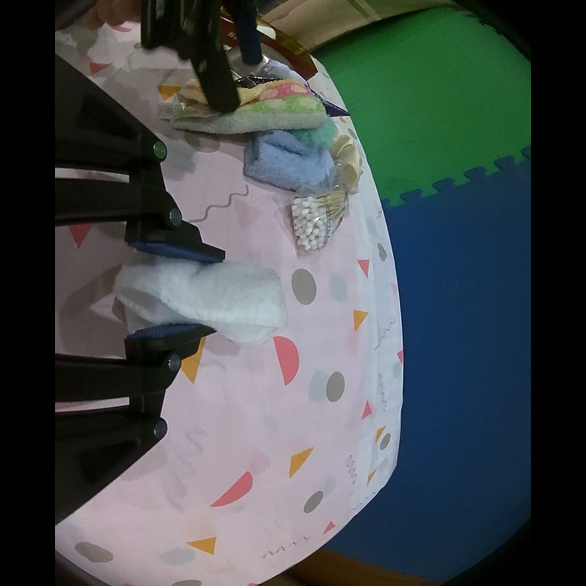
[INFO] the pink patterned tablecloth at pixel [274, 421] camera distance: 0.149 meters
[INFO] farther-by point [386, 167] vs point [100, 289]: 0.298 meters
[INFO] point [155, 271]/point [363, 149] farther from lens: Point [363, 149]
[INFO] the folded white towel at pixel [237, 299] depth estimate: 0.098 meters
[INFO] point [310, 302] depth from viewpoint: 0.198 meters
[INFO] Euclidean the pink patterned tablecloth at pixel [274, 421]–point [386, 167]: 0.491 meters
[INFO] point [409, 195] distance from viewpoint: 0.360 meters
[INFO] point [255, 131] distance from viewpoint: 0.156 meters
